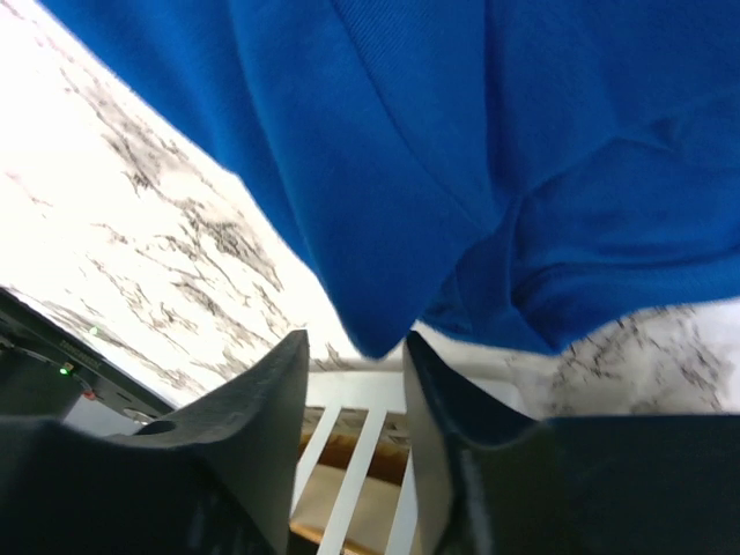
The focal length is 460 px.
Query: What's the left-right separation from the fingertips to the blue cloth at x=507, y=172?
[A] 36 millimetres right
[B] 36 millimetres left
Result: [A] 36 millimetres right
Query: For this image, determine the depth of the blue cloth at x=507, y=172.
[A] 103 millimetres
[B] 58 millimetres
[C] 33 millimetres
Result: [A] 103 millimetres
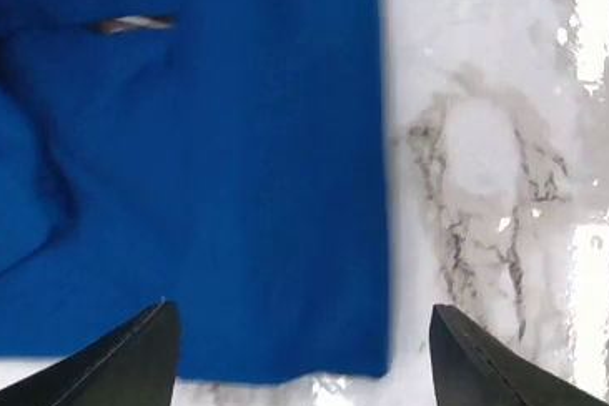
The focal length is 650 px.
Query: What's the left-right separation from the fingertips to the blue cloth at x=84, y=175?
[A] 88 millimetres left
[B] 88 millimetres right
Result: [A] 88 millimetres left
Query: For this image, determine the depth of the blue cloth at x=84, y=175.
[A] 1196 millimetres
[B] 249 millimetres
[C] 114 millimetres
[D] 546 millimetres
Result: [B] 249 millimetres
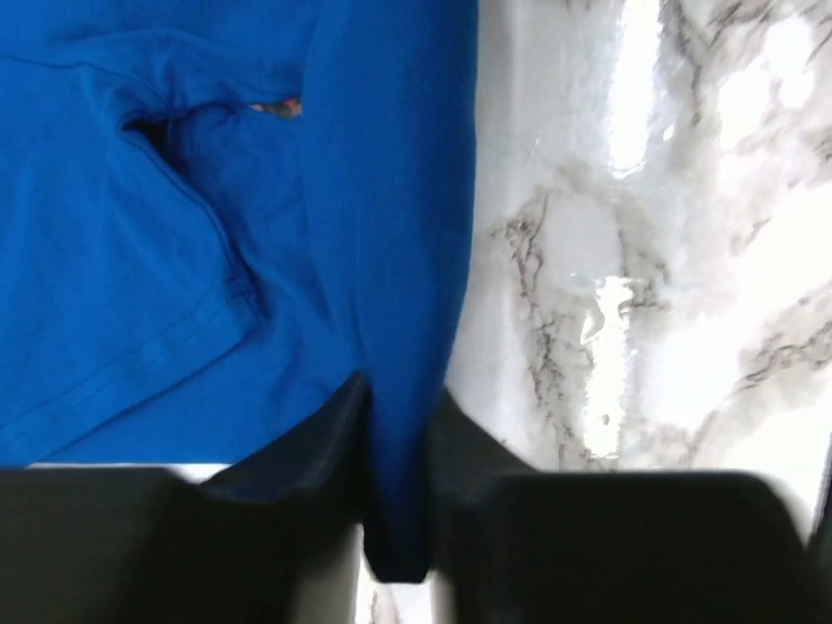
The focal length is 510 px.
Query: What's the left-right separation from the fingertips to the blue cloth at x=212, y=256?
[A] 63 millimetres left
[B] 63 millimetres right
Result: [A] 63 millimetres left
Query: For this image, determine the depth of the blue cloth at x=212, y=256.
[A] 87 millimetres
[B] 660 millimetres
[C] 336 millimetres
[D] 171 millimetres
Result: [D] 171 millimetres
